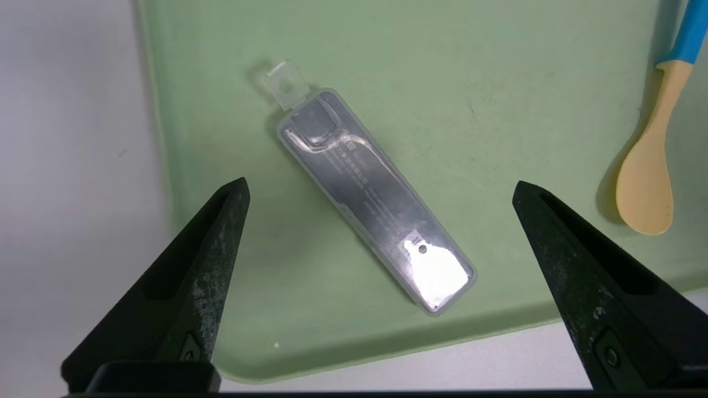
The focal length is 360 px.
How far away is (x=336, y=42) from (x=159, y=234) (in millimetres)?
130

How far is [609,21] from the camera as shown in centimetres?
21.0

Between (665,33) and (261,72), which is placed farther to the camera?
(665,33)

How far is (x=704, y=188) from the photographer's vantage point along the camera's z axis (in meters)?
0.227

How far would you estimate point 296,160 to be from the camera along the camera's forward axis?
0.593 ft

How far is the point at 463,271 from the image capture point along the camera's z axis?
18.3 centimetres

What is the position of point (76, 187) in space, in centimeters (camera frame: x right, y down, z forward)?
(-13.0, -0.6, 16.5)

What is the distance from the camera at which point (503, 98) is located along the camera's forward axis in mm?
200

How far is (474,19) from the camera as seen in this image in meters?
0.195

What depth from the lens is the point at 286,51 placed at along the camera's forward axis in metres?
0.178

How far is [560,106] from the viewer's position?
0.206 m

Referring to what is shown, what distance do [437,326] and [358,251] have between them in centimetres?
6.2

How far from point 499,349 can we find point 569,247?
144 millimetres

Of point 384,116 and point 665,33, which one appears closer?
point 384,116

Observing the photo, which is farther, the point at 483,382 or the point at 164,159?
the point at 483,382

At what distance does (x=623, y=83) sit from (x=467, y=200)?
12.4 cm

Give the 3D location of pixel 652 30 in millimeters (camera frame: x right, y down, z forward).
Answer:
(183, -104, 215)

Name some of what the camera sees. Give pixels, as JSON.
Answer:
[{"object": "clear plastic case", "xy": [371, 198]}]
